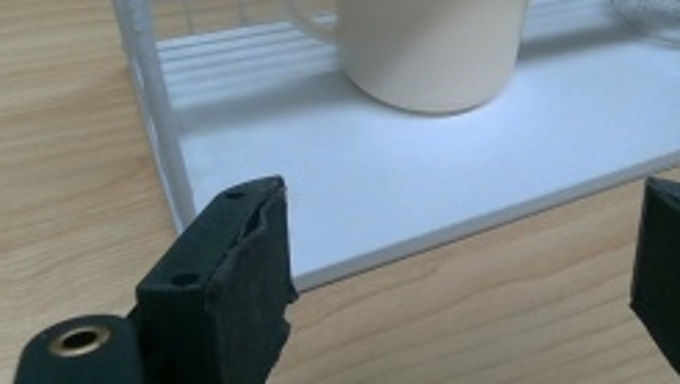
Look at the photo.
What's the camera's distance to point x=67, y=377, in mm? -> 64 mm.
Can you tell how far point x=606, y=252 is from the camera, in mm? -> 236 mm.
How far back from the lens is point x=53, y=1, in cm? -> 34.1 cm.
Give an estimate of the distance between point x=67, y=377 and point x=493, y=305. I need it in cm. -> 17.8 cm.
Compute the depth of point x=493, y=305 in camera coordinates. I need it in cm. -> 21.9 cm.
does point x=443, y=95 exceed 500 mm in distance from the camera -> No.
